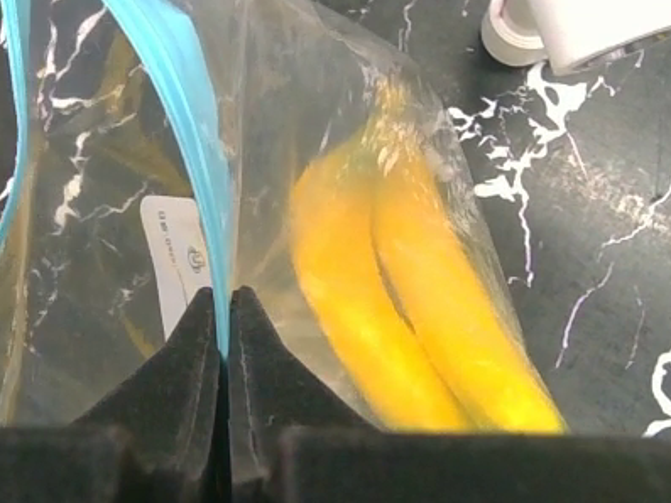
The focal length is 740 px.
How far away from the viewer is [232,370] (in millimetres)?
101

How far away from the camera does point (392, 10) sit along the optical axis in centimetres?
35.6

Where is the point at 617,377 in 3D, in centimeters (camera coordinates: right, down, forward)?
(12.6, 5.6, 35.4)

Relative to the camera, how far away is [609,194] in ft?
1.152

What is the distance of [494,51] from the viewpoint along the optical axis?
13.16 inches

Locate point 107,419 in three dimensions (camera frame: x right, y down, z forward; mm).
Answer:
(-26, 19, 81)

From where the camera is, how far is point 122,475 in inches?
1.50

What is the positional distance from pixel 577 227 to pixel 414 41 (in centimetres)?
11.5

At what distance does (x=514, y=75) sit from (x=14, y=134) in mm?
260

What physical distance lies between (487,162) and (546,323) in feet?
0.259

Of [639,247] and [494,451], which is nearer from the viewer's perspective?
[494,451]

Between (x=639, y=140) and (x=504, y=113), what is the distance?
0.060 meters

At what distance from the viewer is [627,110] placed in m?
0.349

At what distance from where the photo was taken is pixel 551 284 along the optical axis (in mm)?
356

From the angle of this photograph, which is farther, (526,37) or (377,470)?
(526,37)

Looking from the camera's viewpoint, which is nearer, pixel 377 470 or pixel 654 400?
pixel 377 470

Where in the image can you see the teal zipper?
(193, 127)

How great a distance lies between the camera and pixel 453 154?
1.170ft
